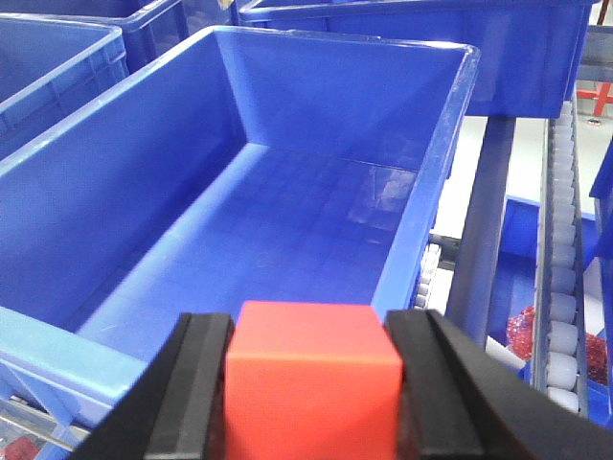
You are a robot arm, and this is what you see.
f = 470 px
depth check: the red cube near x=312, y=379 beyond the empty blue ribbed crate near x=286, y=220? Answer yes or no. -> No
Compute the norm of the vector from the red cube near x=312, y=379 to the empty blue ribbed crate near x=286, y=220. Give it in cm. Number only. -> 48.6
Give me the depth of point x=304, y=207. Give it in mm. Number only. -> 592
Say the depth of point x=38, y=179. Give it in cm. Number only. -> 41.8
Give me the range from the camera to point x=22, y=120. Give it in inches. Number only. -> 20.5
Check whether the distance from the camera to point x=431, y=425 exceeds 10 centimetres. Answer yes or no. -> No
